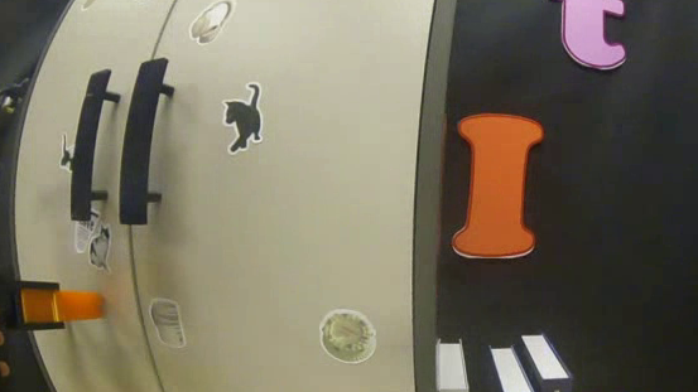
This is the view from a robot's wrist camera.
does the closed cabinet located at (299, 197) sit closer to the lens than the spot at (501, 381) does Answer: yes
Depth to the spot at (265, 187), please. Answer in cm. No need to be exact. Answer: approximately 32 centimetres
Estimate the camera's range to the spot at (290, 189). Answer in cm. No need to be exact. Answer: approximately 31 centimetres
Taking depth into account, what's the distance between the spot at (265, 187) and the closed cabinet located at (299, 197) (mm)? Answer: approximately 30 millimetres
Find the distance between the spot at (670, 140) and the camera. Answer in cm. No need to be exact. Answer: approximately 65 centimetres
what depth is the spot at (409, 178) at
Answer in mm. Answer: approximately 297 millimetres
